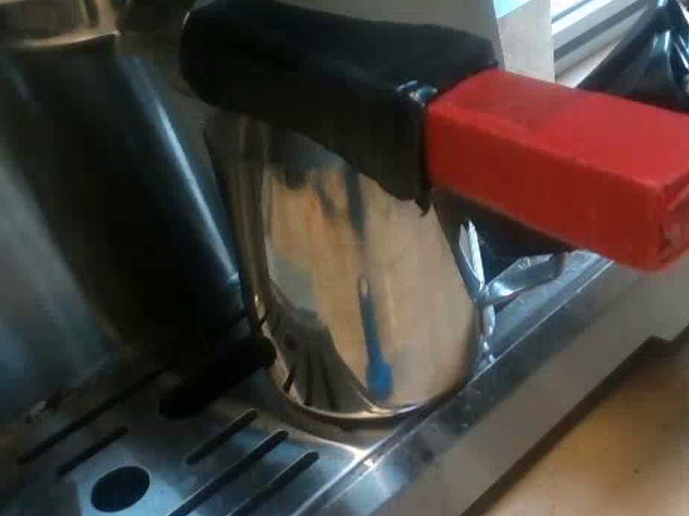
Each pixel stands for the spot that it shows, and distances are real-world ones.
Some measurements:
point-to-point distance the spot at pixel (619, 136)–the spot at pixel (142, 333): 0.238 m
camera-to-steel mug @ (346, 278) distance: 0.260 m
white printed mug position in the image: White printed mug not found
